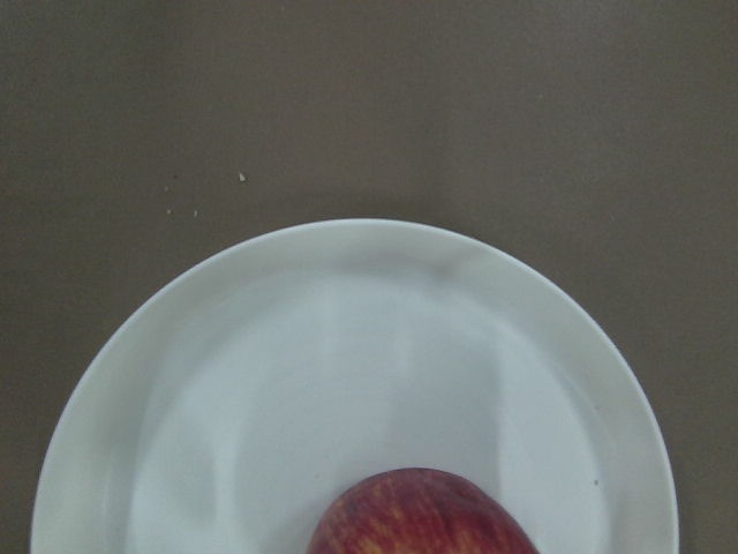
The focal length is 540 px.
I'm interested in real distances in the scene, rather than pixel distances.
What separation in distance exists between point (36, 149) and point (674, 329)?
22.3cm

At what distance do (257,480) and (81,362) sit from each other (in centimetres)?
6.8

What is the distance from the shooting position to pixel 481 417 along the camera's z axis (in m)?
0.172

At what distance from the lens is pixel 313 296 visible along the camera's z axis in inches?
6.69

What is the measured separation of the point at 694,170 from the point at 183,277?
176 millimetres

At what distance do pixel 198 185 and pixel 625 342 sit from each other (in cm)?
15.3

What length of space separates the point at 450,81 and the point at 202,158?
0.089 meters

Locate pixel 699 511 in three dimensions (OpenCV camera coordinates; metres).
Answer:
(0.112, 0.078, 0.180)

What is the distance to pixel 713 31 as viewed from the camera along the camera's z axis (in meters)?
0.194

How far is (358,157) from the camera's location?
18.2 centimetres

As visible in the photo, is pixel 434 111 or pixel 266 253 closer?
pixel 266 253

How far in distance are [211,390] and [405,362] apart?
0.061m

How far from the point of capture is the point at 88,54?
0.180 m

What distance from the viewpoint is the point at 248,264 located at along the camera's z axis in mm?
161

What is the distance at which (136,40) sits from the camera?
0.181 meters

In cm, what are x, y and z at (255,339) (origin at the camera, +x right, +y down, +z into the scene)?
(-3.6, 1.9, 16.9)

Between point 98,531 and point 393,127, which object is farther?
point 393,127

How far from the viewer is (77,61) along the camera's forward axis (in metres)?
0.179

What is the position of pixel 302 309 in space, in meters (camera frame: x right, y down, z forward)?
(-0.021, 0.009, 0.170)

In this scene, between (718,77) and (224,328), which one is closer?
(224,328)

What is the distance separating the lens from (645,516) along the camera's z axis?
0.166 metres
